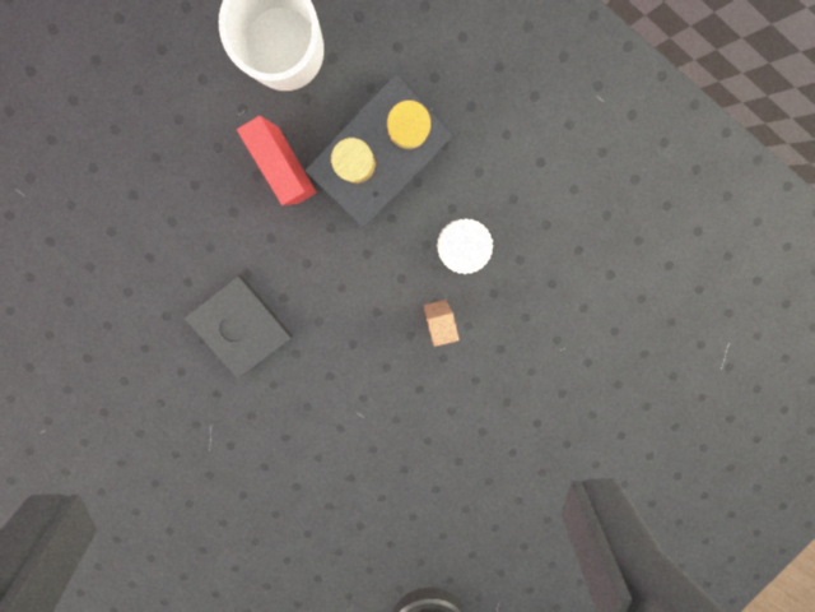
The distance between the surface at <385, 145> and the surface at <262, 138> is 0.107 metres.
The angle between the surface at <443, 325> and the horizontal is 0°.
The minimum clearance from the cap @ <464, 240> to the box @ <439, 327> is 0.032 metres.
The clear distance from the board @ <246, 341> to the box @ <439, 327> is 0.139 metres.
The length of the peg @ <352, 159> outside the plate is 0.048 metres.
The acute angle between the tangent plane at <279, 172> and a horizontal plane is 0°.
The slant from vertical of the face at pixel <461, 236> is 90°.
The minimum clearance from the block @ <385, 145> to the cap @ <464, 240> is 0.056 metres.
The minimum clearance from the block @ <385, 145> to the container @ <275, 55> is 0.053 metres.
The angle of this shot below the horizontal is 77°.
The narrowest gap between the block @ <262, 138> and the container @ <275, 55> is 0.030 metres.
